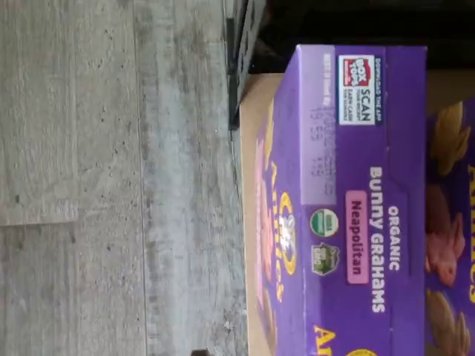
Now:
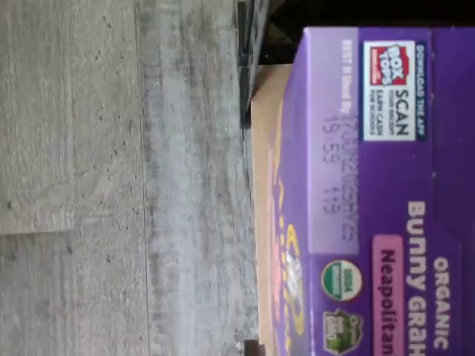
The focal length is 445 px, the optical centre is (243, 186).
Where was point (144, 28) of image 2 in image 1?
[142, 40]
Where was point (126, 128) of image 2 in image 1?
[125, 130]
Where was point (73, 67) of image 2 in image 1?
[78, 74]
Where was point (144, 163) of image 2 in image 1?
[142, 161]
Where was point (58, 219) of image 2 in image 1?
[62, 211]
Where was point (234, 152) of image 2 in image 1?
[223, 151]
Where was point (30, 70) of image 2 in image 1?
[37, 77]
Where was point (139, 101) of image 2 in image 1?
[138, 106]
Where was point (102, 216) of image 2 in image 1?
[102, 209]
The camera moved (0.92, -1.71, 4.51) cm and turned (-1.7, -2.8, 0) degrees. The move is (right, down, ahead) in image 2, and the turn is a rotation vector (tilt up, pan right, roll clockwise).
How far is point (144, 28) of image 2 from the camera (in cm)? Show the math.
Match in image 1: (142, 40)
Lens distortion: small
Without the rotation = (142, 40) rotated by (1.7, 2.8, 0) degrees = (164, 27)
Shift in x = 164 - 144 = 20 px
Pixels from centre = 164 - 243 = -79 px
Depth = (focal length * move right - pixels from centre * move ahead) / shift = (445 * 0.92 - (-79) * 4.51) / 20 = (409.4 - (-356.29)) / 20 = 765.69 / 20 = 38.3 cm
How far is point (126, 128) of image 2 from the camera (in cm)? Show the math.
Match in image 1: (125, 130)
Lens distortion: small
Without the rotation = (125, 130) rotated by (1.7, 2.8, 0) degrees = (148, 117)
Shift in x = 148 - 126 = 22 px
Pixels from centre = 148 - 243 = -95 px
Depth = (focal length * move right - pixels from centre * move ahead) / shift = (445 * 0.92 - (-95) * 4.51) / 22 = (409.4 - (-428.45)) / 22 = 837.85 / 22 = 38.1 cm
